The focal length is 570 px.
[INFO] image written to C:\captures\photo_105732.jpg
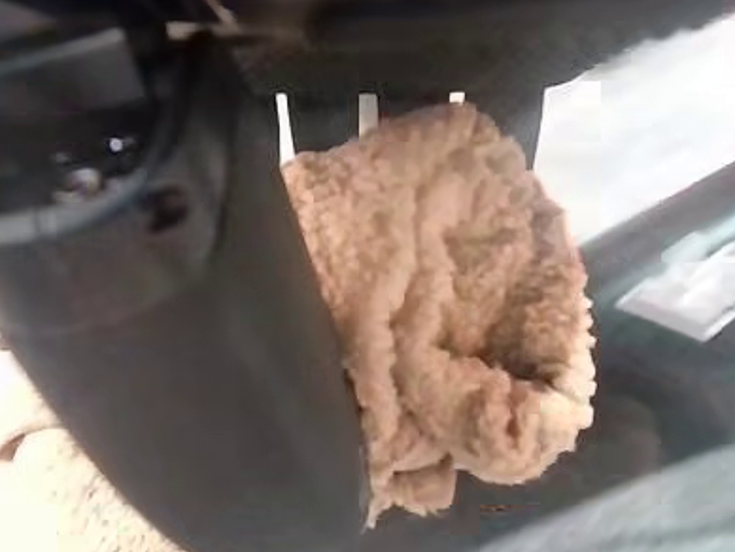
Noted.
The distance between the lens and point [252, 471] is 2.9in.
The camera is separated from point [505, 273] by 3.6in.
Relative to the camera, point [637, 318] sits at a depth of 5.7in.
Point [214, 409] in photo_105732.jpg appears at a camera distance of 2.6in.
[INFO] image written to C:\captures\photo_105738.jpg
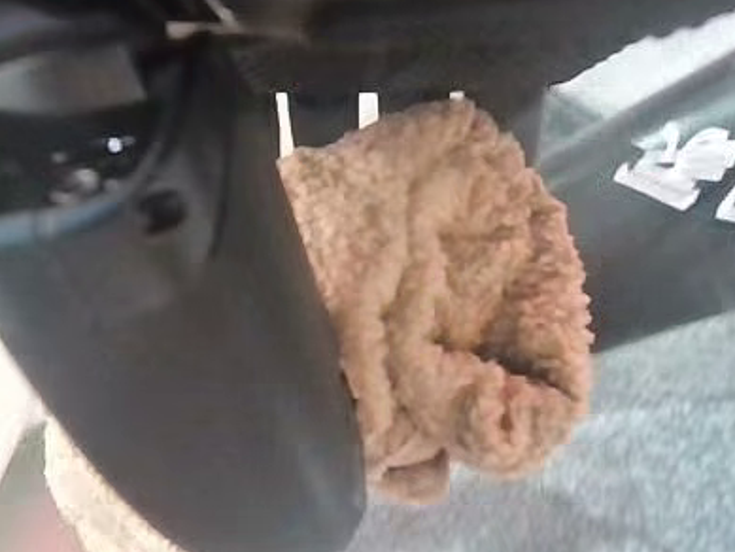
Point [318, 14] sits 2.1in from the camera.
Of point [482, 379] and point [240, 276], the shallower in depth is point [240, 276].
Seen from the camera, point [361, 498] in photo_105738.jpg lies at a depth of 3.5in.
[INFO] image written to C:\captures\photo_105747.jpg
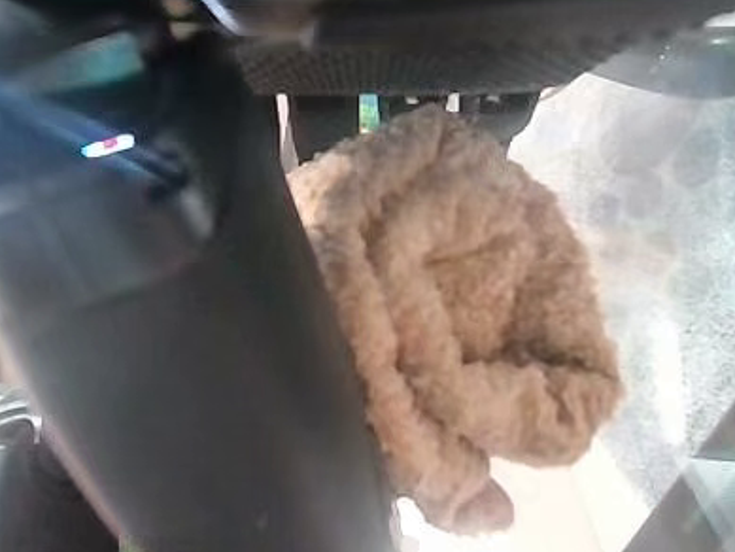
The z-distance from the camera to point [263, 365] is 2.7in.
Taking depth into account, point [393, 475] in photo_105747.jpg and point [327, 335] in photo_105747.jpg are 1.0in apart.
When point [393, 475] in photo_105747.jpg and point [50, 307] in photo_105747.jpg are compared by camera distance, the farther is point [393, 475] in photo_105747.jpg.
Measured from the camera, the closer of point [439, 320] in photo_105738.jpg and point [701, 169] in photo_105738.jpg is point [439, 320] in photo_105738.jpg.
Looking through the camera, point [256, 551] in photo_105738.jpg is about 3.3in away.
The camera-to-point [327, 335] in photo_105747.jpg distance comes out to 3.0in.
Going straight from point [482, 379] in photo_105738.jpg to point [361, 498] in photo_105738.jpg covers 1.0in.
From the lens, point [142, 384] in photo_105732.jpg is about 2.5in away.
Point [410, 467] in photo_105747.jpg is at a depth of 3.4in.
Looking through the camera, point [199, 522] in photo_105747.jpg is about 3.1in away.
